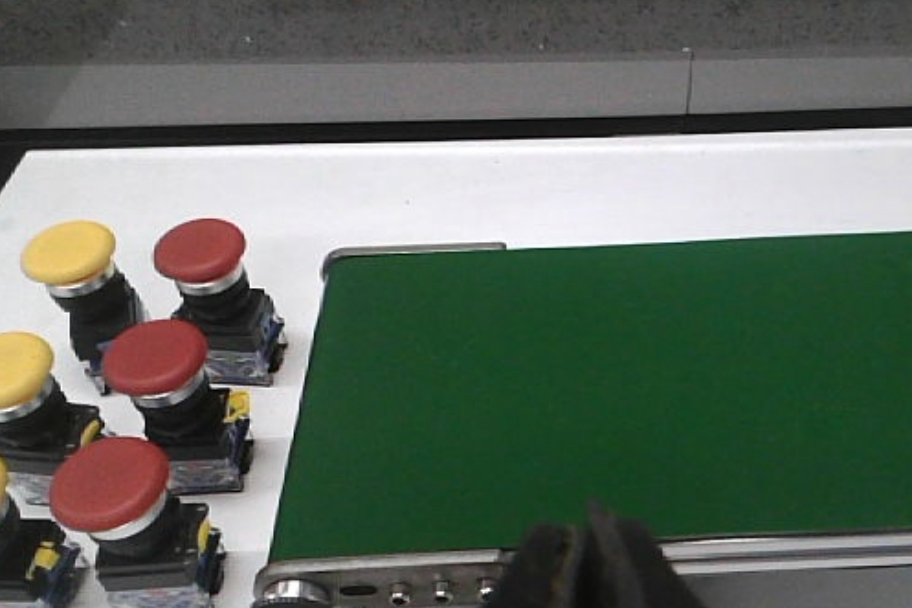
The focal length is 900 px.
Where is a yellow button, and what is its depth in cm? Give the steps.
Pixel: (66, 254)
Edges: (22, 253), (112, 253)
Apparent size = 112 − 22 = 90 px
Physical size ≈ 3.7 cm
Distance = focal length × physical size ÷ apparent size = 900 × 3.7 ÷ 90 = 37.0 cm
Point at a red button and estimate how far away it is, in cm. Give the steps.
Pixel: (107, 487)
Edges: (52, 484), (166, 484)
Apparent size = 166 − 52 = 114 px
Physical size ≈ 3.7 cm
Distance = focal length × physical size ÷ apparent size = 900 × 3.7 ÷ 114 = 29.2 cm
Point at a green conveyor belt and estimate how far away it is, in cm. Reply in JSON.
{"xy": [905, 379], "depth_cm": 33.8}
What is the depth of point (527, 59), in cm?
53.5
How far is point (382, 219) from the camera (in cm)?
51.9
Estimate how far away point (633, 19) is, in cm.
51.4
